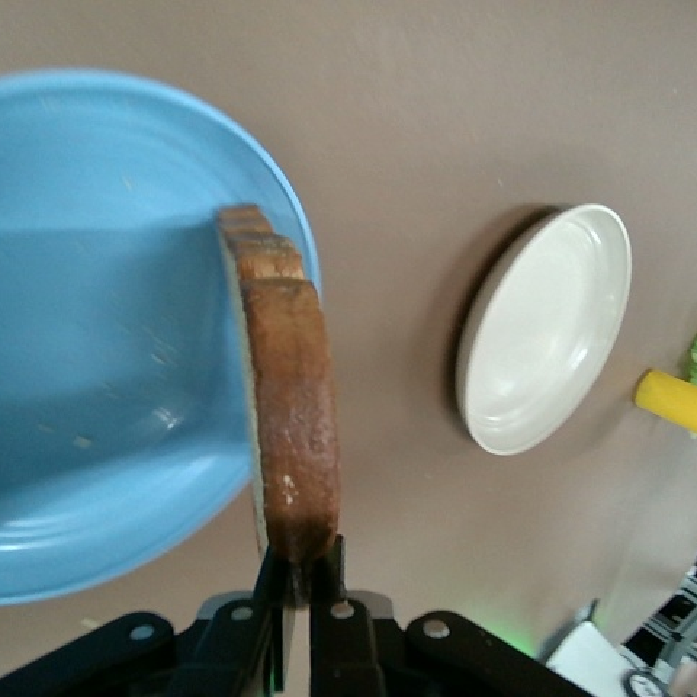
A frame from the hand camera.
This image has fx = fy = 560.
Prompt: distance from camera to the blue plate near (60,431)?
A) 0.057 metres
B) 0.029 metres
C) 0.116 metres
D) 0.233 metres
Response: D)

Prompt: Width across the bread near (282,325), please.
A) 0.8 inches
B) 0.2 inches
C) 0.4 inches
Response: A)

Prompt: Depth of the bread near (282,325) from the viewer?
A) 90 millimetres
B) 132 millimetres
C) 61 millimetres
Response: B)

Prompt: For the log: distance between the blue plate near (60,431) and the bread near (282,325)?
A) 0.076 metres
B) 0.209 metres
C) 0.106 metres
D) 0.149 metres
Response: D)

